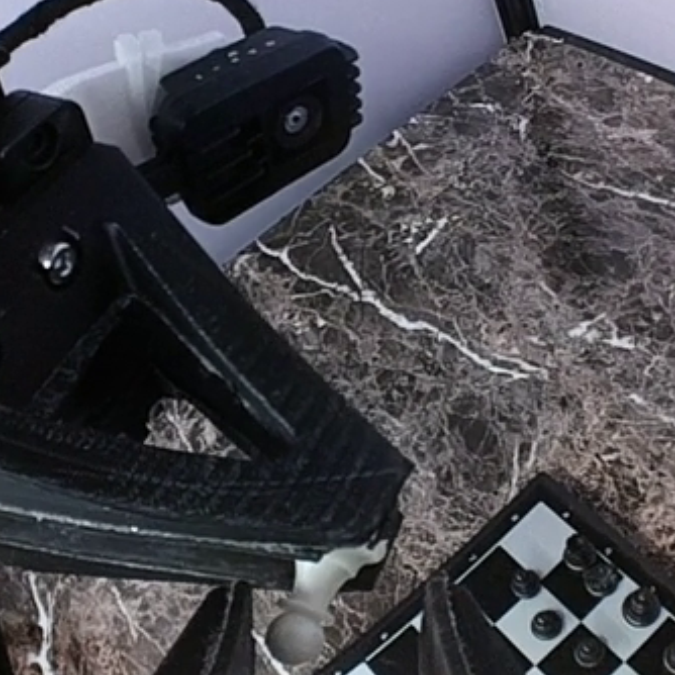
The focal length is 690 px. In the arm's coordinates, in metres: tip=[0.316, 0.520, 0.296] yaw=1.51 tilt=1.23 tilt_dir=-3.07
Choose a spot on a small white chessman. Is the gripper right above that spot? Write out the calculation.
Small white chessman: pixel (324, 574)
Spot straight below the gripper: (337, 616)
Offset right in the image ≈ 0.000 m
Offset up in the image ≈ 0.005 m
Image right, in the arm's axes = (cos(yaw), sin(yaw)) = (cos(1.51), sin(1.51)) = (0.061, 0.998)
Image up, in the arm's axes = (-sin(yaw), cos(yaw)) = (-0.998, 0.061)
Move = offset right × image right + offset up × image up = 0.000 × (0.061, 0.998) + 0.005 × (-0.998, 0.061) = (-0.005, 0.000) m
Target = tip + move = (0.316, 0.520) + (-0.005, 0.000) = (0.311, 0.520) m
Distance to move = √((-0.005)² + 0.000²) = 0.005 m
Lined up (within 0.02 m)? 0.005 < 0.02, so yes
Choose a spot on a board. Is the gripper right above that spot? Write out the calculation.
Board: pixel (629, 661)
Spot straight below the gripper: (337, 616)
Offset right in the image ≈ 0.051 m
Offset up in the image ≈ 0.025 m (as if seen from straight overhead; perspective puts the point's pixel below the landing spot)
Image right, in the arm's axes = (cos(yaw), sin(yaw)) = (cos(1.51), sin(1.51)) = (0.061, 0.998)
Image up, in the arm's axes = (-sin(yaw), cos(yaw)) = (-0.998, 0.061)
Move = offset right × image right + offset up × image up = 0.051 × (0.061, 0.998) + 0.025 × (-0.998, 0.061) = (-0.022, 0.052) m
Target = tip + move = (0.316, 0.520) + (-0.022, 0.052) = (0.294, 0.572) m
Distance to move = √((-0.022)² + 0.052²) = 0.056 m
Lined up (within 0.02 m)? 0.056 ≥ 0.02, so no
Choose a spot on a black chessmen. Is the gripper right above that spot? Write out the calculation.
Black chessmen: pixel (548, 625)
Spot straight below the gripper: (337, 616)
Offset right in the image ≈ 0.013 m
Offset up in the image ≈ 0.052 m
Image right, in the arm's axes = (cos(yaw), sin(yaw)) = (cos(1.51), sin(1.51)) = (0.061, 0.998)
Image up, in the arm's axes = (-sin(yaw), cos(yaw)) = (-0.998, 0.061)
Move = offset right × image right + offset up × image up = 0.013 × (0.061, 0.998) + 0.052 × (-0.998, 0.061) = (-0.051, 0.016) m
Target = tip + move = (0.316, 0.520) + (-0.051, 0.016) = (0.265, 0.536) m
Distance to move = √((-0.051)² + 0.016²) = 0.053 m
Lined up (within 0.02 m)? 0.053 ≥ 0.02, so no
